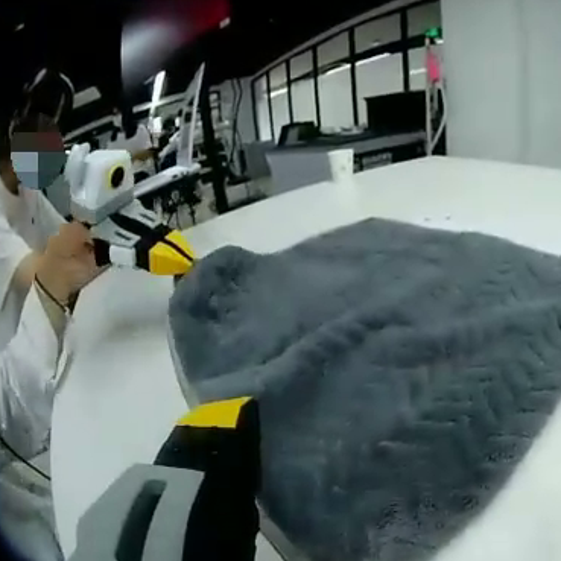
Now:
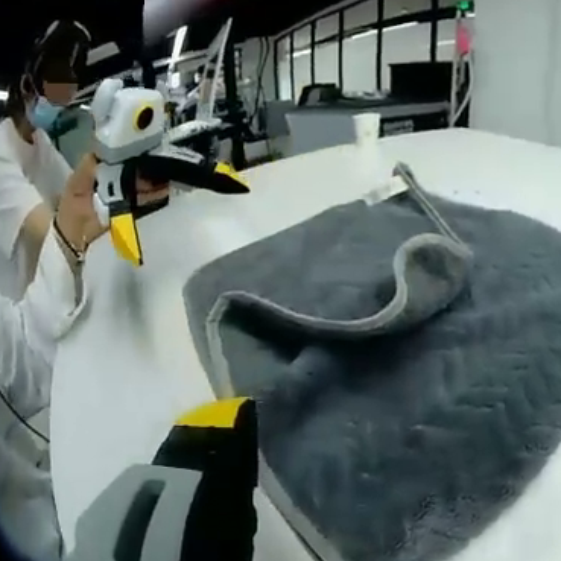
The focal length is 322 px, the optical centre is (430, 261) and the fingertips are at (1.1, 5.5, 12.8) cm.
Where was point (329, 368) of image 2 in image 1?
[300, 392]
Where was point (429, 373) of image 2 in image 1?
[395, 392]
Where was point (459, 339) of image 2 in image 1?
[425, 358]
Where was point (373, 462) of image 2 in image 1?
[342, 476]
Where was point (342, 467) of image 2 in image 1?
[313, 481]
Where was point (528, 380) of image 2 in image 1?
[493, 392]
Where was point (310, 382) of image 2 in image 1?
[283, 405]
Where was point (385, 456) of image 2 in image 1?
[352, 470]
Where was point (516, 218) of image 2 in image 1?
[482, 238]
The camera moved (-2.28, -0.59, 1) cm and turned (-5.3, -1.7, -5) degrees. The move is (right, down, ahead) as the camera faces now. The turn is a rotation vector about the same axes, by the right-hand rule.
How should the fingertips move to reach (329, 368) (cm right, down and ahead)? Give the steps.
In image 1: (300, 392)
Lens distortion: too large to triangulate
Depth by eye ≈ 17.6 cm
Right of the camera ≈ -6.0 cm
Down from the camera ≈ 6.4 cm
Offset = (right, down, depth) − fingertips = (-6.0, 6.4, 17.6) − (1.1, 5.5, 12.8) = (-7.1, 0.9, 4.8) cm
Would closing now pinch that exact spot? no
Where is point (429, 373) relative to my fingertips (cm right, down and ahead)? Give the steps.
In image 1: (395, 392)
Lens distortion: too large to triangulate
Depth by eye ≈ 18.9 cm
Right of the camera ≈ 0.0 cm
Down from the camera ≈ 6.9 cm
Offset = (right, down, depth) − fingertips = (0.0, 6.9, 18.9) − (1.1, 5.5, 12.8) = (-1.1, 1.4, 6.1) cm
Would closing now pinch that exact spot? no
